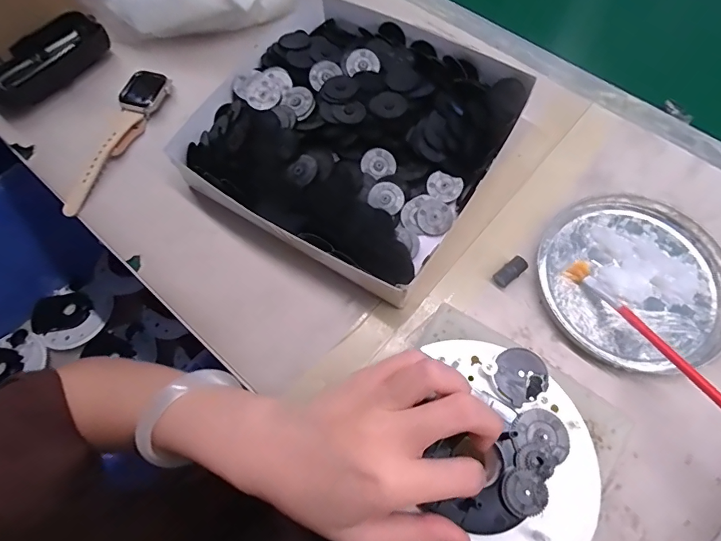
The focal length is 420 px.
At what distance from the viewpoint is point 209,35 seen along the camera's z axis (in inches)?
15.61

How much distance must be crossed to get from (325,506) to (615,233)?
27.4 cm

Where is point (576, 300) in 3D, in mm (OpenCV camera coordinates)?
(151, 21, 294)

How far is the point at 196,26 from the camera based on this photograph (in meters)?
0.388

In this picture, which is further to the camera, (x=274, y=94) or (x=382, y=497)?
(x=274, y=94)

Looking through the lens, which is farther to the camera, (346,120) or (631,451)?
(346,120)

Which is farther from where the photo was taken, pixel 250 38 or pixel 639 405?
pixel 250 38

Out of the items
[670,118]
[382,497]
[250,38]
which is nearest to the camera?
[382,497]

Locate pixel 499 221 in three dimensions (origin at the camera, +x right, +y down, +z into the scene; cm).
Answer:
(10.6, -3.7, 31.9)

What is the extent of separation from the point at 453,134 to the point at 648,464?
0.252 m

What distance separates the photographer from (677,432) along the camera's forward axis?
0.258 m

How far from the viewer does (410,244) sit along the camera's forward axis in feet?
1.018

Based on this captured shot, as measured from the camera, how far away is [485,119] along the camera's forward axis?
32.0 cm

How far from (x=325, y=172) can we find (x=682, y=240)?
26.6cm

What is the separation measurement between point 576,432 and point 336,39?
1.117ft

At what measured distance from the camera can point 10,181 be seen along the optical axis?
1.857ft

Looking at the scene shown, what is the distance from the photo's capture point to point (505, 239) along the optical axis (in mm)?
314

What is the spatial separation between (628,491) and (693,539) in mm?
38

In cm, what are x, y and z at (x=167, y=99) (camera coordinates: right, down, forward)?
(-17.3, -15.4, 37.7)

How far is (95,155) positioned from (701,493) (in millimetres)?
487

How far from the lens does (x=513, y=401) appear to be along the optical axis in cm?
22.5

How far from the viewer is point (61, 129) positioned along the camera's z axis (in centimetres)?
36.4

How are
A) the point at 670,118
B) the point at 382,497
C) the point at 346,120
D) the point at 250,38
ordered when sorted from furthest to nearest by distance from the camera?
the point at 250,38 > the point at 670,118 > the point at 346,120 > the point at 382,497
